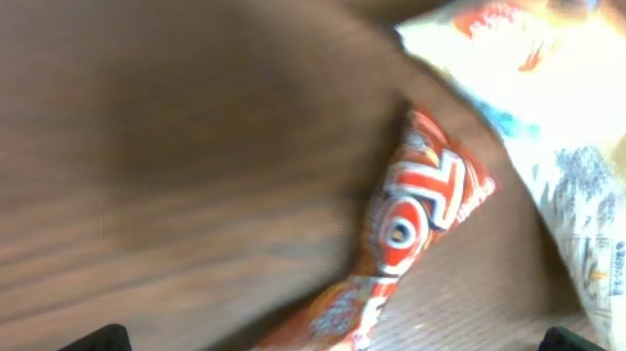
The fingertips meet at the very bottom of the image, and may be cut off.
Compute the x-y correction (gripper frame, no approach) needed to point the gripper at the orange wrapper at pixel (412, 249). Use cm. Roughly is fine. 3 centimeters to the right; 2 centimeters down
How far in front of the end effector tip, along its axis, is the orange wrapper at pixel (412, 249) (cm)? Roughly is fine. 8 centimeters
